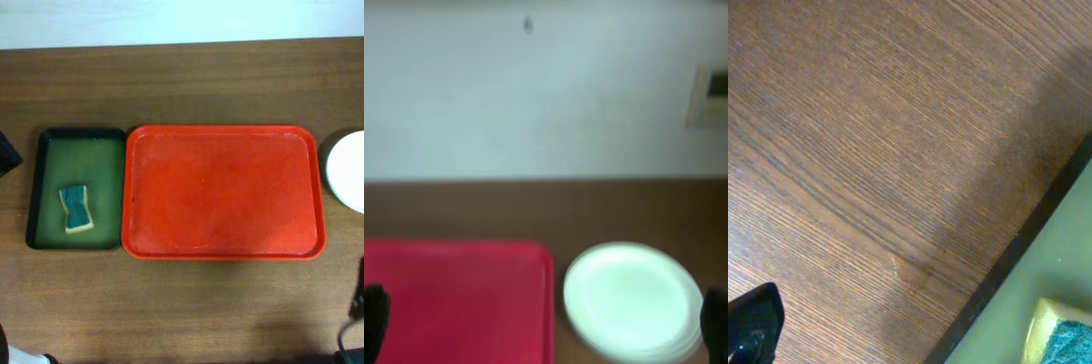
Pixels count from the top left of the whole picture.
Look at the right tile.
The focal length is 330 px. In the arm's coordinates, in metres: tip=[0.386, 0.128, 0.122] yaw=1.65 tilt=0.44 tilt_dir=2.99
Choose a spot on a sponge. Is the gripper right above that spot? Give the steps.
Sponge: pixel (1067, 339)
Going straight down, the gripper lands at: (925, 226)
Offset right in the image: about 0.091 m
Offset up in the image: about -0.069 m
Image right, in the arm's axes = (cos(yaw), sin(yaw)) = (cos(1.65), sin(1.65)) = (-0.079, 0.997)
Image up, in the arm's axes = (-sin(yaw), cos(yaw)) = (-0.997, -0.079)
Move = offset right * image right + offset up * image up = 0.091 * (-0.079, 0.997) + (-0.069) * (-0.997, -0.079) = (0.062, 0.096) m
Target = tip + move = (0.386, 0.128) + (0.062, 0.096) = (0.448, 0.224) m
Length of the move = sqrt(0.062^2 + 0.096^2) = 0.114 m
Lined up (within 0.02 m)? 0.114 >= 0.02, so no
